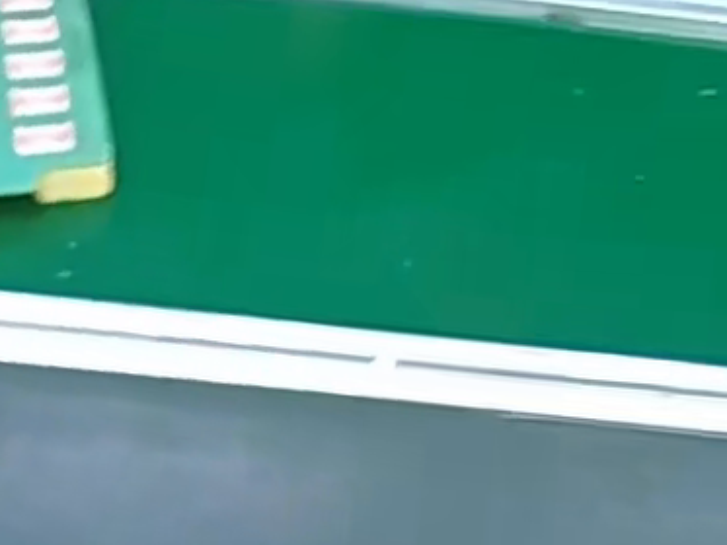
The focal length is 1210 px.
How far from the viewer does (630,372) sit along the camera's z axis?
25.10 inches

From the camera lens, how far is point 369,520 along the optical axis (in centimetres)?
53.5

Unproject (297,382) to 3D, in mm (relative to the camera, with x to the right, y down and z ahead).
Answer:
(-34, 53, 594)

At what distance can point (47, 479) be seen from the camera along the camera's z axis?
1.742 ft

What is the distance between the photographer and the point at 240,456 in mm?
552

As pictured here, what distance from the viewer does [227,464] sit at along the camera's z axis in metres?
0.549

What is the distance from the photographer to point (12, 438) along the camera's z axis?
545 mm

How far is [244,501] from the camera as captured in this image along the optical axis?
0.536 m

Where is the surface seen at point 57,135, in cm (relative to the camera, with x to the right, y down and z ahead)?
(-17.2, -7.7, 66.0)

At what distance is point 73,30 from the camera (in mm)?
716

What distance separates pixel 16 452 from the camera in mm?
539

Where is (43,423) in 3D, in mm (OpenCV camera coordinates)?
(-149, 69, 555)
